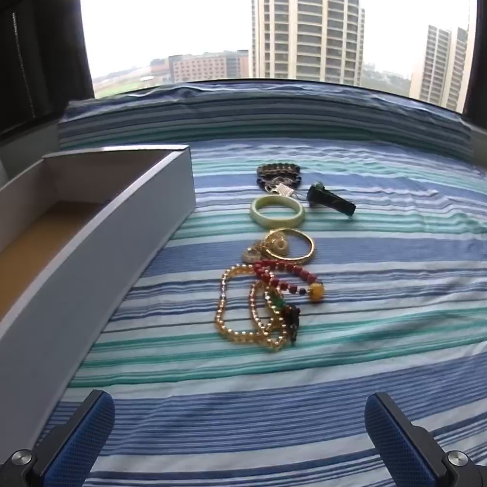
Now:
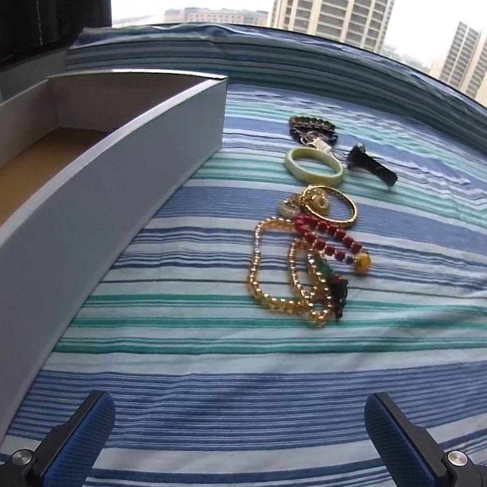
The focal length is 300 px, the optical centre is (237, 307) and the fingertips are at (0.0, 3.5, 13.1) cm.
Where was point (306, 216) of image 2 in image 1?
[265, 259]
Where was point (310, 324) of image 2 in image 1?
[268, 349]
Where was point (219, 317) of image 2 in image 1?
[193, 352]
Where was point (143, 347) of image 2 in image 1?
[135, 379]
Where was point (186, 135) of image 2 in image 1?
[158, 206]
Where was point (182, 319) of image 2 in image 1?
[164, 356]
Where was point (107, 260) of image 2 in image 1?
[105, 315]
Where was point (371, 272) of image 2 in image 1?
[326, 298]
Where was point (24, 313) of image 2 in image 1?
[42, 358]
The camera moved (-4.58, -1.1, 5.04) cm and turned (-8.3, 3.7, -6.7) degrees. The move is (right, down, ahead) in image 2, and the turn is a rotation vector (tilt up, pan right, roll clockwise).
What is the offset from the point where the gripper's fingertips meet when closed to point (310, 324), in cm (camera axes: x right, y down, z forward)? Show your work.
Match in image 1: (268, 349)
Lens distortion: small
With the camera's turn undone = (268, 349) rotated by (8.3, -3.7, 6.7) degrees = (246, 307)
Shift in x = 246 - 310 = -64 px
Pixels from centre = 246 - 237 = 9 px
Depth = (focal length * move right - pixels from centre * move ahead) / shift = (300 * (-4.58) - 9 * 5.04) / (-64) = (-1374 - 45.36) / (-64) = -1419.36 / (-64) = 22.2 cm
Right of the camera = (x - centre x) * depth / focal length = (310 - 237) * 22.2 / 300 = 5.4 cm
Down from the camera = (y - centre y) * depth / focal length = (324 - 307) * 22.2 / 300 = 1.3 cm
From the fingertips = (right, down, depth) - fingertips = (5.4, 1.3, 22.2) - (0.0, 3.5, 13.1) = (5.4, -2.2, 9.1) cm
Between the fingers? no
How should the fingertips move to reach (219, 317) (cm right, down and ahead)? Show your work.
Match in image 1: (193, 352)
Lens distortion: small
With the camera's turn undone = (193, 352) rotated by (8.3, -3.7, 6.7) degrees = (171, 302)
Shift in x = 171 - 219 = -48 px
Pixels from centre = 171 - 237 = -66 px
Depth = (focal length * move right - pixels from centre * move ahead) / shift = (300 * (-4.58) - (-66) * 5.04) / (-48) = (-1374 - (-332.64)) / (-48) = -1041.36 / (-48) = 21.7 cm
Right of the camera = (x - centre x) * depth / focal length = (219 - 237) * 21.7 / 300 = -1.3 cm
Down from the camera = (y - centre y) * depth / focal length = (317 - 307) * 21.7 / 300 = 0.7 cm
From the fingertips = (right, down, depth) - fingertips = (-1.3, 0.7, 21.7) - (0.0, 3.5, 13.1) = (-1.3, -2.8, 8.6) cm
Between the fingers? no
